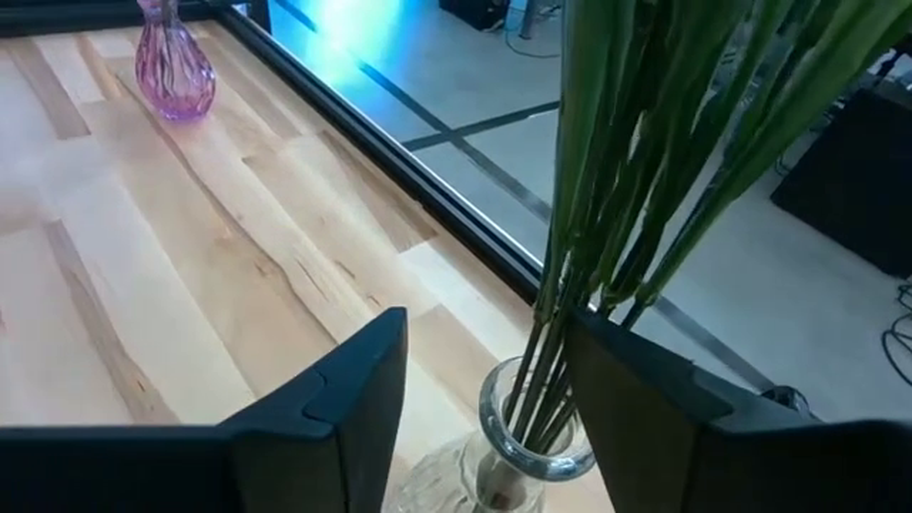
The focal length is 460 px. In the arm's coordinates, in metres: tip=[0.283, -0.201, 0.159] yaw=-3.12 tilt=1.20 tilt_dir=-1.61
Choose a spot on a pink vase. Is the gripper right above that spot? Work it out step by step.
Pink vase: pixel (175, 76)
Going straight down, the gripper lands: below the picture
Gap right in the picture ~ -0.234 m
Gap up in the picture ~ 0.317 m
Picture right, in the arm's axes = (cos(yaw), sin(yaw)) = (cos(-3.12), sin(-3.12)) = (-1.000, -0.022)
Picture up, in the arm's axes = (-sin(yaw), cos(yaw)) = (0.022, -1.000)
Move = gap right * picture right + gap up * picture up = -0.234 * (-1.000, -0.022) + 0.317 * (0.022, -1.000) = (0.241, -0.312) m
Target = tip + move = (0.283, -0.201) + (0.241, -0.312) = (0.524, -0.513) m
Length of the move = sqrt(0.241**2 + (-0.312)**2) = 0.394 m
Lined up (within 0.02 m)? 0.394 >= 0.02, so no
